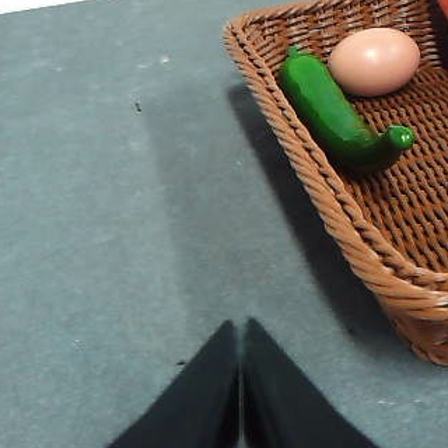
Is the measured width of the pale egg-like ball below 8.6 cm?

Yes.

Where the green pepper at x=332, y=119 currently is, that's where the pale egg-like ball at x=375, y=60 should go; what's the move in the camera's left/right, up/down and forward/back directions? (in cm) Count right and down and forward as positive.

-3.4, 4.2, -4.8

